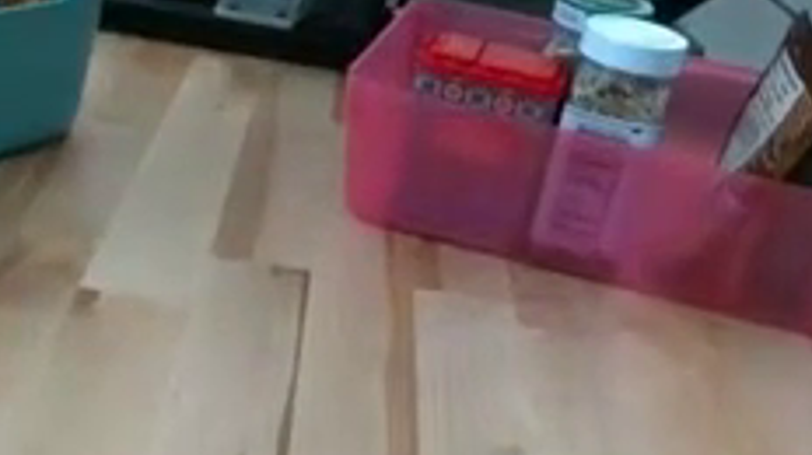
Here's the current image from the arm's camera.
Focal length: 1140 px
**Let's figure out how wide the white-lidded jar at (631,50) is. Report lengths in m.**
roughly 0.039 meters

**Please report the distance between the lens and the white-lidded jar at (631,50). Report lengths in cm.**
roughly 46.9 centimeters

